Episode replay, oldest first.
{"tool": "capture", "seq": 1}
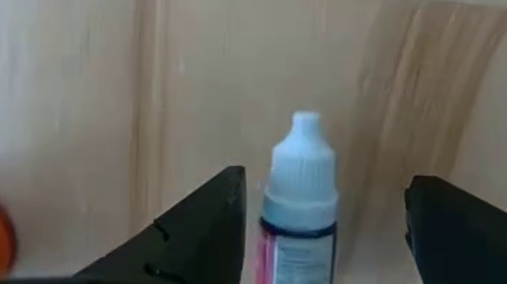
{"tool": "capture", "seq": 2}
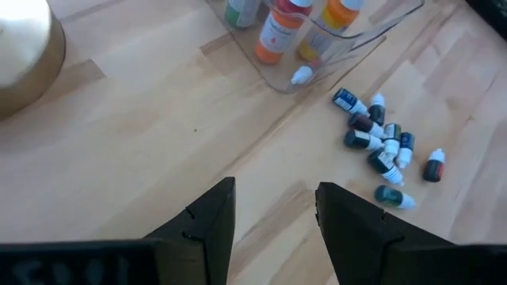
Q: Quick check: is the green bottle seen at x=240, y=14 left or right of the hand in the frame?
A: Left
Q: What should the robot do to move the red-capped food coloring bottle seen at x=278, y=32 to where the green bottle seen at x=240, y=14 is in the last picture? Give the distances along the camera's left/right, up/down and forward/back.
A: Left 4.2 cm, up 3.3 cm, forward 3.0 cm
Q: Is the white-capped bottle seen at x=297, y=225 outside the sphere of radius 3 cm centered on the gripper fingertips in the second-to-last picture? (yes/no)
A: No
